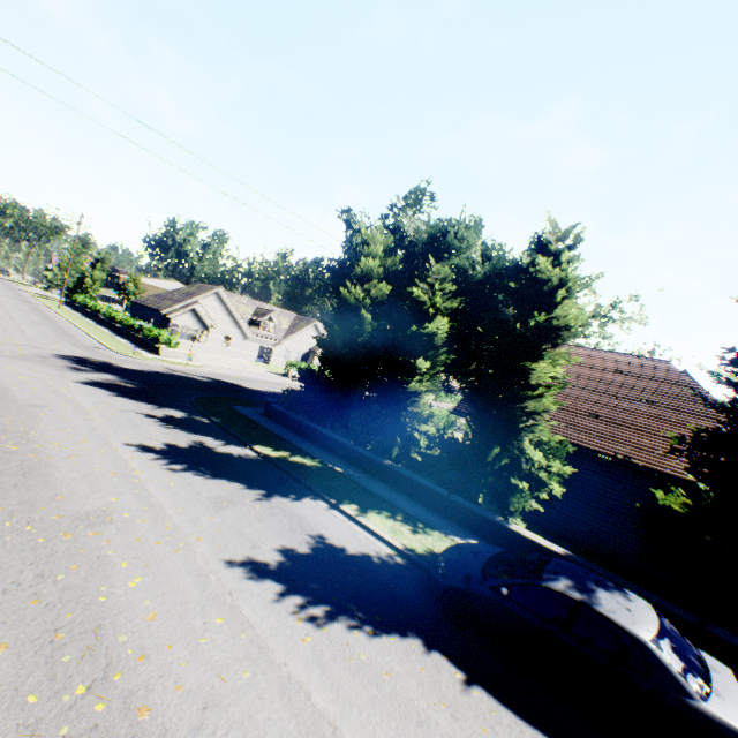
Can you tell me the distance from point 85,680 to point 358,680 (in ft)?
11.2

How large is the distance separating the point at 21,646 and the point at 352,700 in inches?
166

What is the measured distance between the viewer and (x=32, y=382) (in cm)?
1470

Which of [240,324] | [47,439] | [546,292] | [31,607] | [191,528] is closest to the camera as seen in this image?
[31,607]

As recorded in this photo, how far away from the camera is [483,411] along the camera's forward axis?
39.9 feet

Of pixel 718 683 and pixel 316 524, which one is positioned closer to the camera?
pixel 718 683

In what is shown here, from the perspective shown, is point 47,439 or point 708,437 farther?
point 47,439

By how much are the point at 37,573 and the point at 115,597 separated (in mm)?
1287

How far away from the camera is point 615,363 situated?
55.8 ft

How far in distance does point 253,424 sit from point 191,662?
492 inches

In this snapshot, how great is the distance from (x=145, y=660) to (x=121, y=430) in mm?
9344

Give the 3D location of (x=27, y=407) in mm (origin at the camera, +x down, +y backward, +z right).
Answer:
(1260, -12031, -11148)

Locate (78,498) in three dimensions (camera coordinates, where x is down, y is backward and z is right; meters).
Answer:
(2.76, -7.86, -6.17)

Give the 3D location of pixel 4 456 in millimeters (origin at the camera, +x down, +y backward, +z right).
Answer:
(2061, -8734, -8639)

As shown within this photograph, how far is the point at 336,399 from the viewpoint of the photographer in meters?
18.0

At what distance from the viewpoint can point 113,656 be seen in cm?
471

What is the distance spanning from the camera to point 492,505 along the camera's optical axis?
49.7ft

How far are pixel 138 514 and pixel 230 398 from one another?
13826 millimetres

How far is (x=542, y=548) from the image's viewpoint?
10352 mm

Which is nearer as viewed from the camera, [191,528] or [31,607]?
[31,607]

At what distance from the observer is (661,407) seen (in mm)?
14195

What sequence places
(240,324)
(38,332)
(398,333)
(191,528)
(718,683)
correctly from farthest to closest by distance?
(240,324) > (38,332) > (398,333) > (191,528) > (718,683)

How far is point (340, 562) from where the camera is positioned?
8.17 m
